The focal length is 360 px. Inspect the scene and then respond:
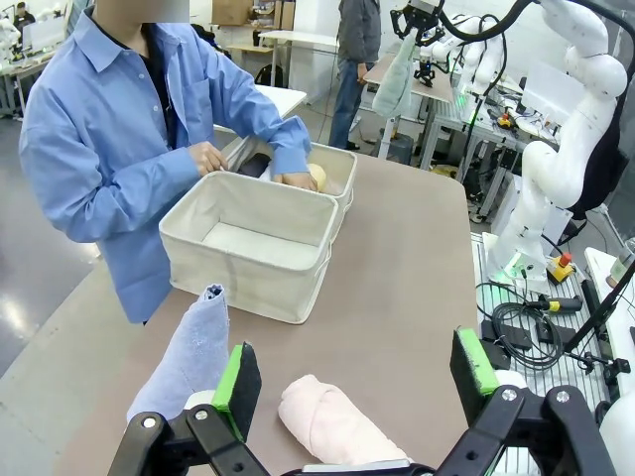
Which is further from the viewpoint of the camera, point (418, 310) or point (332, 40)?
point (332, 40)

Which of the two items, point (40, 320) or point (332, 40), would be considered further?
point (332, 40)

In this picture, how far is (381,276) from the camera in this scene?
751 mm

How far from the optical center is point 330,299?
2.244 ft

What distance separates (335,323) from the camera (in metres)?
0.643

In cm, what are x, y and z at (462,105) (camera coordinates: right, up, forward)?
(107.9, 101.6, 237.1)

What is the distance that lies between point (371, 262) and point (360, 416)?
0.389 m

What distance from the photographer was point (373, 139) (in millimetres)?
3518

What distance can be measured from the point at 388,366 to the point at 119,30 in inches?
30.71

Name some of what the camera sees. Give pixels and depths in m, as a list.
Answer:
- pink roll (327, 426): 0.423 m

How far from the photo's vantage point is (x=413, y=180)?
108.8cm

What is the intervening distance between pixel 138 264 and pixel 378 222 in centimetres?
57.9

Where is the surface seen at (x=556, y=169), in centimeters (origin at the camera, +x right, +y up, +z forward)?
(62.1, 19.2, 77.4)

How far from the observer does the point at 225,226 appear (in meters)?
0.797

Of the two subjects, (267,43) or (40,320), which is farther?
(267,43)

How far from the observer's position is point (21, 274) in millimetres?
1665

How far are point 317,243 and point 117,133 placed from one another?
0.466 meters

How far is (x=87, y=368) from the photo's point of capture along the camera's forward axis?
4.309ft
